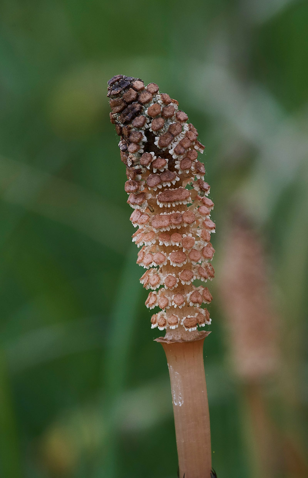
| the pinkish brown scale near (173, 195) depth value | 8 cm |
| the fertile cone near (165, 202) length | 3 cm |
